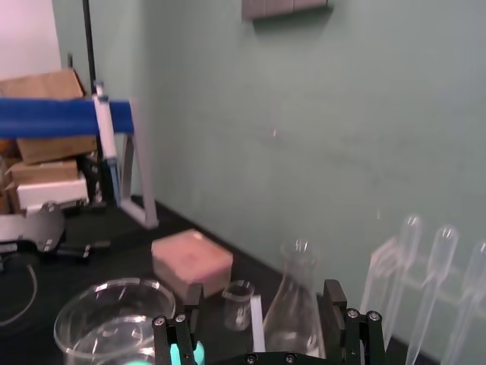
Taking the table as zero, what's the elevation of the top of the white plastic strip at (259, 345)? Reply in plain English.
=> Its top is 18.0 cm up.
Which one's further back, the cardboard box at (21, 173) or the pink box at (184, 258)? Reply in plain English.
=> The cardboard box, it's more distant.
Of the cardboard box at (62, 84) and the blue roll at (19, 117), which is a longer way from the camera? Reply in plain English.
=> The cardboard box, it's more distant.
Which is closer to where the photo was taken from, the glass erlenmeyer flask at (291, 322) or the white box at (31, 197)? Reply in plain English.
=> That would be the glass erlenmeyer flask.
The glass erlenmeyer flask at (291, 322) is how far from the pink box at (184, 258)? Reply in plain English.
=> About 21.0 cm apart.
